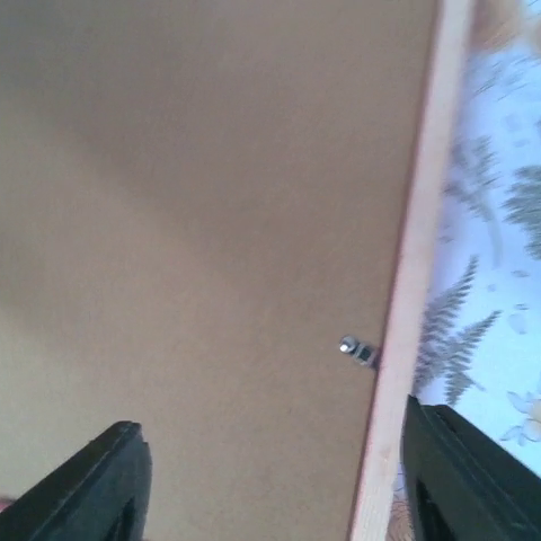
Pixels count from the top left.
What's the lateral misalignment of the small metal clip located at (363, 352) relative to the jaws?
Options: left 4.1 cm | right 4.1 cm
right 4.1 cm
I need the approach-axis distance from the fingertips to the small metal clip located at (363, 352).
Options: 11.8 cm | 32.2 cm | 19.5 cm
11.8 cm
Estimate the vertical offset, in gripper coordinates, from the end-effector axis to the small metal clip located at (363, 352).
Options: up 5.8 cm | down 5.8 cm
down 5.8 cm
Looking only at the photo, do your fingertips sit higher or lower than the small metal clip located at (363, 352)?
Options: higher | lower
lower
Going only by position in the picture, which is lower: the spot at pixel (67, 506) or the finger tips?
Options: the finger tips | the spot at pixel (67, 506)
the spot at pixel (67, 506)
